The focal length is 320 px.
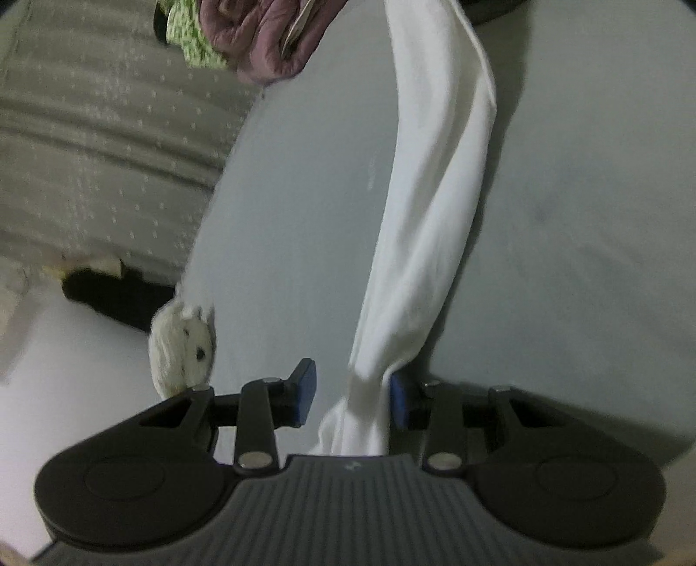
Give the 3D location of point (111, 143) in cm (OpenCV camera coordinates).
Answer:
(-157.4, -96.1, 154.3)

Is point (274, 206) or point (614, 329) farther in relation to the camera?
point (274, 206)

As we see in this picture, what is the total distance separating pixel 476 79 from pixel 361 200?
0.434 feet

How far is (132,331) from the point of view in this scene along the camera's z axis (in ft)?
6.596

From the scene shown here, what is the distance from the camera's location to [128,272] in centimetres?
206.1

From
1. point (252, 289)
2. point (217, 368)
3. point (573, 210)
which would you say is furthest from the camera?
point (217, 368)

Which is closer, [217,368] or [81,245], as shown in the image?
[217,368]

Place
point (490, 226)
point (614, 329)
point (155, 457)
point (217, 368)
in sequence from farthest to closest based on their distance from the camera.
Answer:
point (217, 368)
point (490, 226)
point (614, 329)
point (155, 457)

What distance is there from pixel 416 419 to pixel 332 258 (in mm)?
184

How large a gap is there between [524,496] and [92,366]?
2345 mm

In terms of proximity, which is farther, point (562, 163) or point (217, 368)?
point (217, 368)

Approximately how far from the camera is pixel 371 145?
0.253 m

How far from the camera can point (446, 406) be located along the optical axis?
0.265 ft

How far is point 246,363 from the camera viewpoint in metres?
0.373

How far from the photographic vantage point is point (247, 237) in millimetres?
512

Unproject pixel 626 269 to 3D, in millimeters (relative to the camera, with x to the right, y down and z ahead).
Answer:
(99, -7, 84)

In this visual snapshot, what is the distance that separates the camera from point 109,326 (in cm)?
191.2

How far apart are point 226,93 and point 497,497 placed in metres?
2.238

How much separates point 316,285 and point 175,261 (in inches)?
90.51

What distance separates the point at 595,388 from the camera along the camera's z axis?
0.085 metres

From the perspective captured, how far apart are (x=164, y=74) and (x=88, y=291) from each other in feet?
5.271

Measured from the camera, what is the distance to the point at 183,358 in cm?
49.1

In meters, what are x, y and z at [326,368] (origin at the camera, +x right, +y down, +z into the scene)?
(-0.017, 0.056, 0.226)
